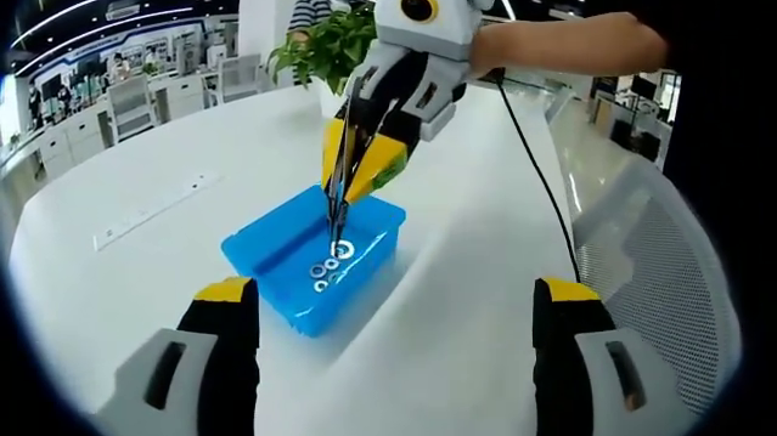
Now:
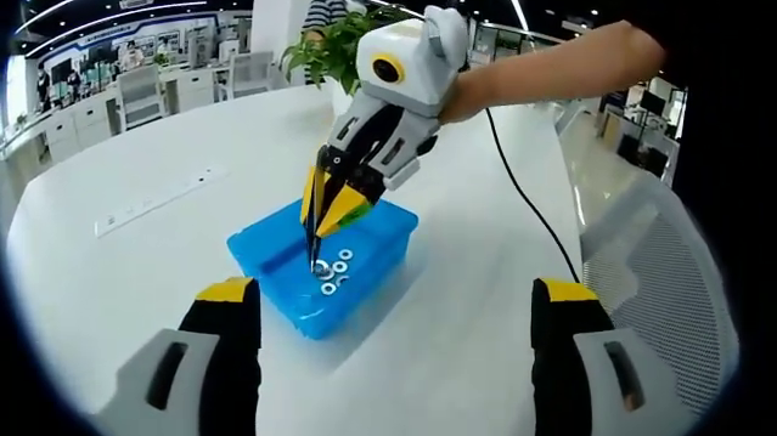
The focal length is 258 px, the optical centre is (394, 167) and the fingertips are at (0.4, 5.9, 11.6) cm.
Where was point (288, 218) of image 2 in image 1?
[283, 216]
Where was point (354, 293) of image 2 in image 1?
[347, 289]
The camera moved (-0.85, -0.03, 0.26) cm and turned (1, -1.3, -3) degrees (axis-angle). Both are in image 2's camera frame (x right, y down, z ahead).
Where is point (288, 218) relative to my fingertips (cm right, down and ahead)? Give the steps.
In image 1: (283, 216)
Lens distortion: small
Without the rotation = (283, 216) rotated by (-1, 1.3, 3) degrees = (287, 214)
Disparity in y = 214 - 218 = -4 px, too small to triangulate
Estimated depth ≈ 26.3 cm
Right of the camera ≈ -11.7 cm
Down from the camera ≈ 5.6 cm
From the fingertips = (right, down, depth) - fingertips = (-11.7, 5.6, 26.3) - (0.4, 5.9, 11.6) = (-12.1, -0.3, 14.7) cm
If I closed now, would that point be between the fingertips? no
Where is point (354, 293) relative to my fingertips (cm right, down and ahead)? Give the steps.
In image 1: (347, 289)
Lens distortion: small
Without the rotation = (347, 289) rotated by (-1, 1.3, 3) degrees = (346, 292)
Disparity in x = 346 - 354 = -8 px, too small to triangulate
Estimated depth ≈ 20.2 cm
Right of the camera ≈ -3.5 cm
Down from the camera ≈ 10.9 cm
From the fingertips = (right, down, depth) - fingertips = (-3.5, 10.9, 20.2) - (0.4, 5.9, 11.6) = (-3.9, 5.0, 8.6) cm
If I closed now, would that point be between the fingertips? no
